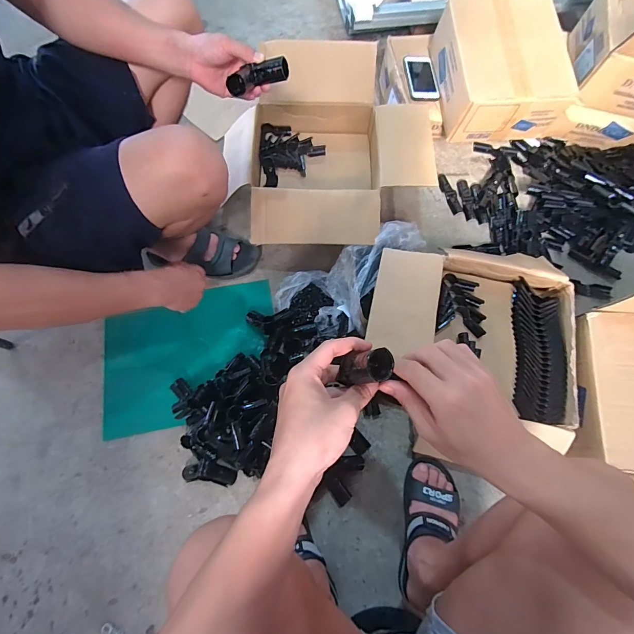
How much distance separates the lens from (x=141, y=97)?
0.677 m

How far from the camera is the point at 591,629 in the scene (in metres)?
0.342

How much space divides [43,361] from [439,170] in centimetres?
114.6

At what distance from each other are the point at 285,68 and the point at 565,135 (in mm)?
880

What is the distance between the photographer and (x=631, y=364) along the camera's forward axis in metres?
0.659

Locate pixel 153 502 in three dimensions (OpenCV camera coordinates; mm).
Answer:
(-333, 377, 710)

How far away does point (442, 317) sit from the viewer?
2.439 feet

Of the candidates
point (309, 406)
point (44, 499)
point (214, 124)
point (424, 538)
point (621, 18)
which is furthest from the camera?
point (214, 124)

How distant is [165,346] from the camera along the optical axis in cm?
83.4

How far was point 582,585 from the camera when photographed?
344mm

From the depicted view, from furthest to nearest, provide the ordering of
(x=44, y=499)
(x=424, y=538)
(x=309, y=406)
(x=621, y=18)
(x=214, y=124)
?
1. (x=214, y=124)
2. (x=621, y=18)
3. (x=44, y=499)
4. (x=424, y=538)
5. (x=309, y=406)

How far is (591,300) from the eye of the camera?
0.885 metres

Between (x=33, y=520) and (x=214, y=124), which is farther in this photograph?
(x=214, y=124)

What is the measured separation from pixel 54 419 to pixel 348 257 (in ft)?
2.455

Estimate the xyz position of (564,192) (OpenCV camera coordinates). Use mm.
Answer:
(648, -327, 913)

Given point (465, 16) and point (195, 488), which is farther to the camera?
point (465, 16)

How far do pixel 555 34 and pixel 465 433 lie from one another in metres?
1.075

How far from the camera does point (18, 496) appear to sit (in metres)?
0.702

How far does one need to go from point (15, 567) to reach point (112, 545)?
192mm

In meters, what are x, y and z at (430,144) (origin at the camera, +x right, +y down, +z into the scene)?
(0.273, -0.417, 0.842)

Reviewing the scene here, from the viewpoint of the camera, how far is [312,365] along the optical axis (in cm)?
32.9

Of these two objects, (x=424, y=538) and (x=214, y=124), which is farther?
(x=214, y=124)

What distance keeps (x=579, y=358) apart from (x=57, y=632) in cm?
111.3
